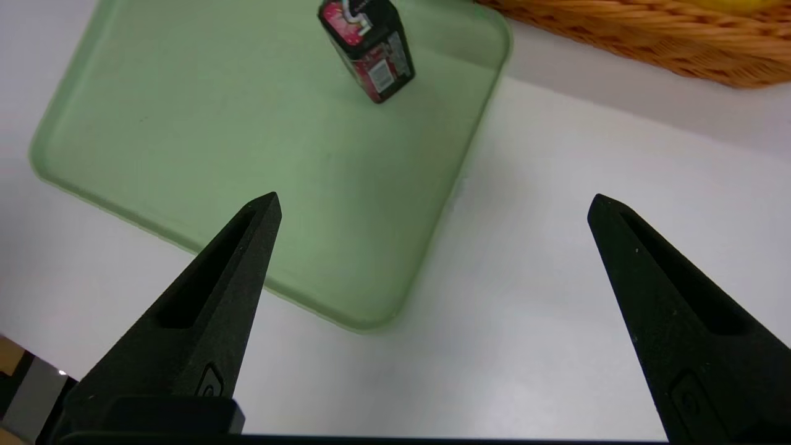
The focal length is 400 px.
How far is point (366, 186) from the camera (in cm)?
31.7
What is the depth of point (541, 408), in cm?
27.4
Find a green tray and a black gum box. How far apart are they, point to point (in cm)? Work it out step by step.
Green tray: at (212, 112), depth ≈ 35.0 cm
Black gum box: at (363, 26), depth ≈ 24.6 cm
Difference in the image plane ≈ 14.3 cm
Depth difference = 35.0 − 24.6 = 10.4 cm
Total distance = √(difference in the image plane² + depth difference²) = √(14.3² + 10.4²) = 17.7 cm
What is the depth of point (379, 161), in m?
0.32
